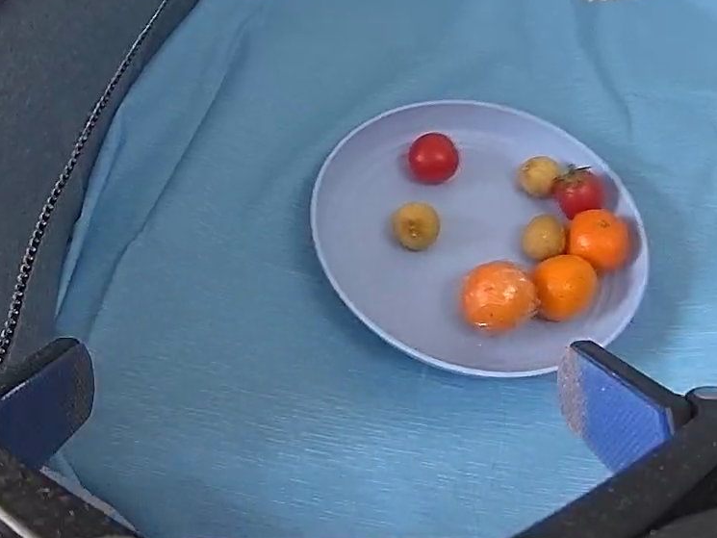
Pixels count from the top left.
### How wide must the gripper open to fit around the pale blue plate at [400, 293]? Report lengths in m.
0.196 metres

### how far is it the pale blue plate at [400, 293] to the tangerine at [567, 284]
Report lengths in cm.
9.0 centimetres

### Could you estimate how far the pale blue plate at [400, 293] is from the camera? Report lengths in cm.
38.3 centimetres

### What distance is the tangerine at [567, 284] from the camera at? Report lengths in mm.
362 millimetres

